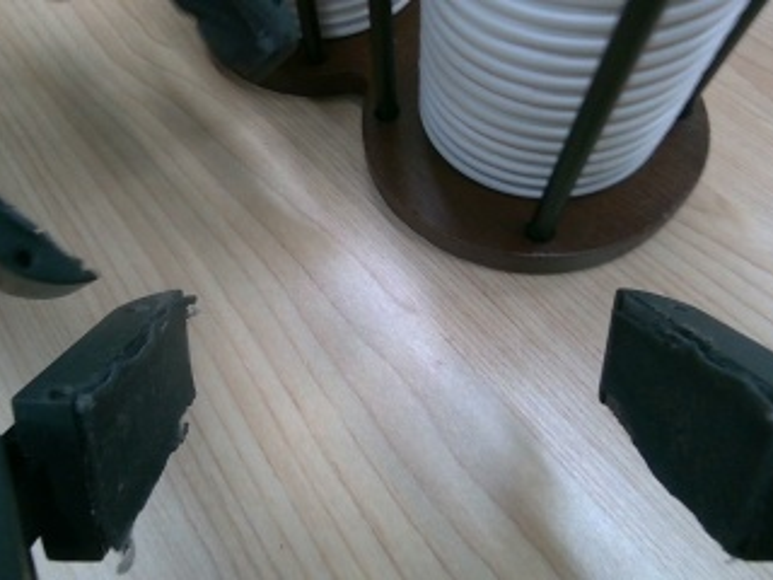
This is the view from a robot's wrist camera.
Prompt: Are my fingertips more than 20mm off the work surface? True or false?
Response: true

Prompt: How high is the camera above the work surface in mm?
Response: 144mm

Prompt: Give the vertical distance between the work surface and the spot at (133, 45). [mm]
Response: 0mm

